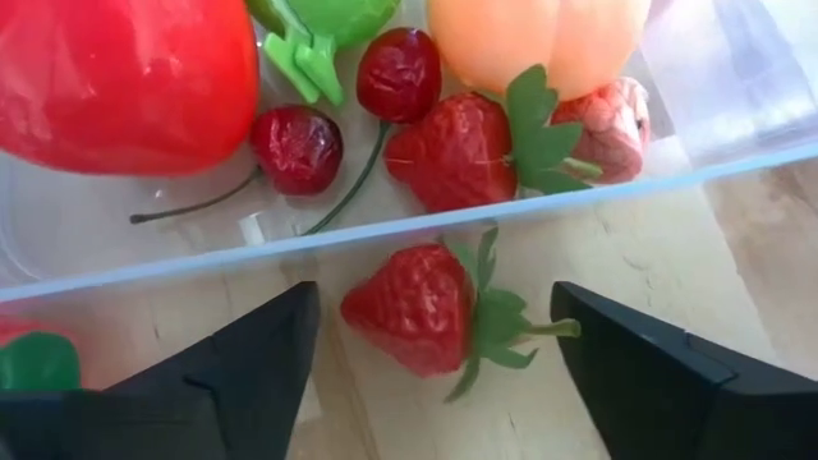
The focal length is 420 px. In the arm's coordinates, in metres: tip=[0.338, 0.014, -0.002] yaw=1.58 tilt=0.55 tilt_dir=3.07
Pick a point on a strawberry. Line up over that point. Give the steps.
Strawberry: at (419, 307)
Spot straight below the gripper: (447, 299)
Gap right in the image ≈ -0.009 m
Gap up in the image ≈ -0.002 m
Image right, in the arm's axes = (cos(yaw), sin(yaw)) = (cos(1.58), sin(1.58)) = (-0.009, 1.000)
Image up, in the arm's axes = (-sin(yaw), cos(yaw)) = (-1.000, -0.009)
Move = gap right * image right + gap up * image up = -0.009 * (-0.009, 1.000) + (-0.002) * (-1.000, -0.009) = (0.002, -0.009) m
New position = tip + move = (0.338, 0.014) + (0.002, -0.009) = (0.340, 0.005) m
Distance to move = sqrt(0.002^2 + (-0.009)^2) = 0.009 m
Lined up before moving (within 0.02 m)? 0.009 < 0.02, so yes
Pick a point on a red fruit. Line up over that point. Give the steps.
Red fruit: at (122, 83)
Spot straight below the gripper: (447, 299)
Gap right in the image ≈ -0.064 m
Gap up in the image ≈ 0.036 m
Image right, in the arm's axes = (cos(yaw), sin(yaw)) = (cos(1.58), sin(1.58)) = (-0.009, 1.000)
Image up, in the arm's axes = (-sin(yaw), cos(yaw)) = (-1.000, -0.009)
Move = gap right * image right + gap up * image up = -0.064 * (-0.009, 1.000) + 0.036 * (-1.000, -0.009) = (-0.035, -0.064) m
New position = tip + move = (0.338, 0.014) + (-0.035, -0.064) = (0.303, -0.050) m
Distance to move = sqrt((-0.035)^2 + (-0.064)^2) = 0.073 m
Lined up before moving (within 0.02 m)? 0.073 >= 0.02, so no
